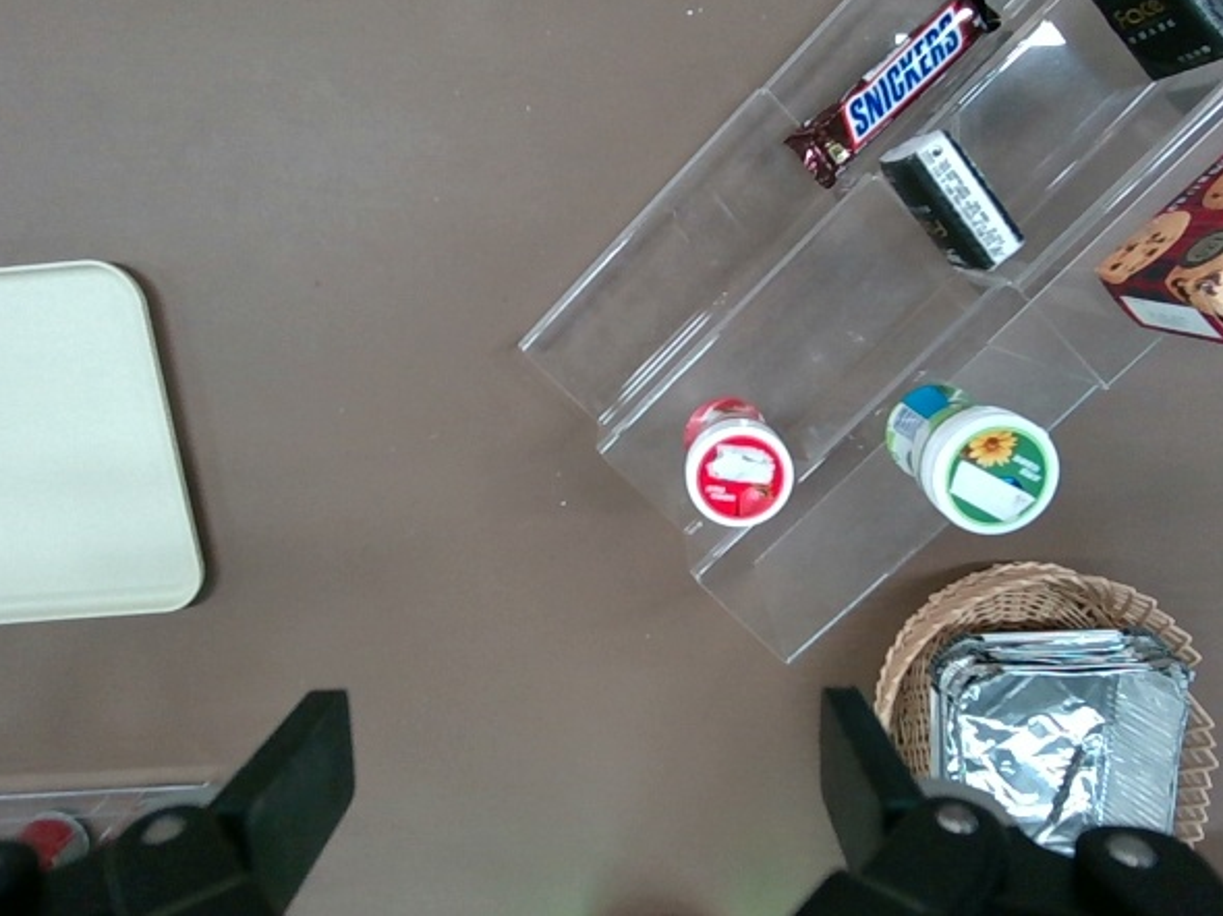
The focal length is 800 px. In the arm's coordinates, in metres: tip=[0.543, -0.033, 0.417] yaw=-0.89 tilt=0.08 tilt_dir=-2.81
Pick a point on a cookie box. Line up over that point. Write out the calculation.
Cookie box: pixel (1203, 272)
Spot straight below the gripper: (644, 374)
Error right in the image ≈ 0.238 m
Error up in the image ≈ 0.073 m
Image right, in the arm's axes = (cos(yaw), sin(yaw)) = (cos(-0.89), sin(-0.89)) = (0.629, -0.777)
Image up, in the arm's axes = (-sin(yaw), cos(yaw)) = (0.777, 0.629)
Move = error right * image right + error up * image up = 0.238 * (0.629, -0.777) + 0.073 * (0.777, 0.629) = (0.206, -0.139) m
Target = tip + move = (0.543, -0.033) + (0.206, -0.139) = (0.749, -0.172) m
Distance to move = sqrt(0.206^2 + (-0.139)^2) = 0.249 m
Lined up to begin with (within 0.02 m)? 0.249 >= 0.02, so no
